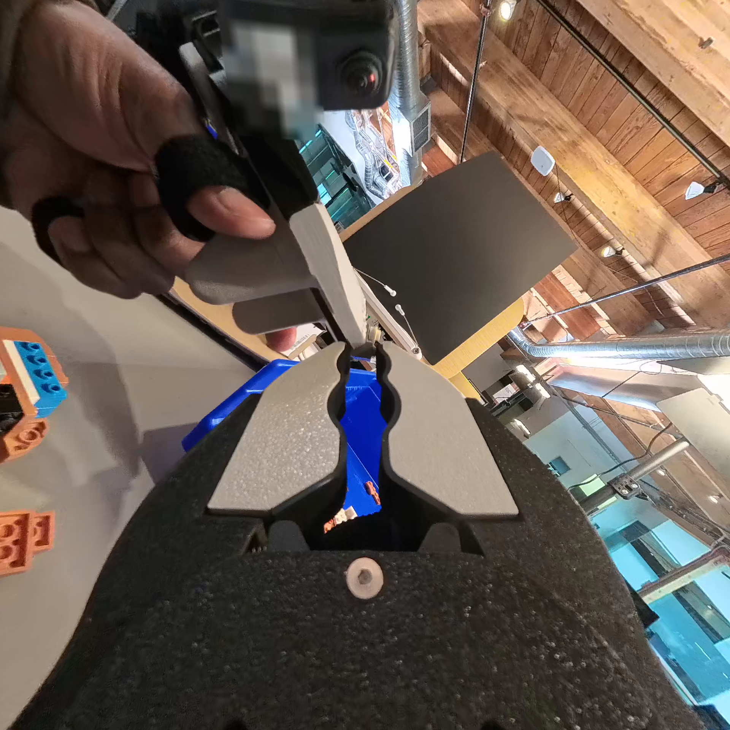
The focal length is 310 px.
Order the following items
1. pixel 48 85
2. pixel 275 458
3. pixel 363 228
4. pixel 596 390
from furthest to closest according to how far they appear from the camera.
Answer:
pixel 596 390
pixel 363 228
pixel 48 85
pixel 275 458

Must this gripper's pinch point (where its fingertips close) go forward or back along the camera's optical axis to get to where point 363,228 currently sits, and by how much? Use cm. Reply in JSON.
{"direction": "forward", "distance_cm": 43.2}

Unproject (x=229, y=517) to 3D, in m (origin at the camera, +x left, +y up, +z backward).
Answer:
(0.027, -0.031, -0.062)

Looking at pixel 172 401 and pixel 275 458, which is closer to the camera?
pixel 275 458

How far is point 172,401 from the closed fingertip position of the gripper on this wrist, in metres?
0.181

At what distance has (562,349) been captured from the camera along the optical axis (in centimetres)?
470.8

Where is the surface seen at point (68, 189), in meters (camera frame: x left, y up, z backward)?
(0.124, 0.073, -0.127)

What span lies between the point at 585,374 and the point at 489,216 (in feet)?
17.586

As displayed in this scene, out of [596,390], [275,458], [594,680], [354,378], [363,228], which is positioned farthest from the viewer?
[596,390]

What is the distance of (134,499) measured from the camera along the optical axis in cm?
17.1

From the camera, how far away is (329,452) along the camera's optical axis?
76 millimetres

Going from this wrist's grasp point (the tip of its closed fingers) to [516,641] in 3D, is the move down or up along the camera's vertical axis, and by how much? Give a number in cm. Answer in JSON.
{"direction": "down", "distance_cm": 4.8}

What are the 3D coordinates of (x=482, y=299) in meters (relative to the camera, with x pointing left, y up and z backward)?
(-0.217, 0.121, -0.564)

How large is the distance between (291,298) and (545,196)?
501.9 cm

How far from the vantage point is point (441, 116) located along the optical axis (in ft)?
14.180

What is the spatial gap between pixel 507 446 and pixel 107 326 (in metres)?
0.287

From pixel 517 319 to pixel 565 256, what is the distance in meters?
0.198

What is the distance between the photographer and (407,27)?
2.780 m

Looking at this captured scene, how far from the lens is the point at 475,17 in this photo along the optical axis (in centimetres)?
303.3

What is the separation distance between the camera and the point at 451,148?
436.0 cm

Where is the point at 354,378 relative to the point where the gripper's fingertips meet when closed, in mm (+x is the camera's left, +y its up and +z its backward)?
(11, -24, -205)

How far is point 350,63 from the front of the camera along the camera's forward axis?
0.155m

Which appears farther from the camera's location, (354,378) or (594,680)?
(354,378)

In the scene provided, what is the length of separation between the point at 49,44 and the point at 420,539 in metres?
0.191

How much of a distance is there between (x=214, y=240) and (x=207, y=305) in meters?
0.293

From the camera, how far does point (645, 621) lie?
2.236 metres
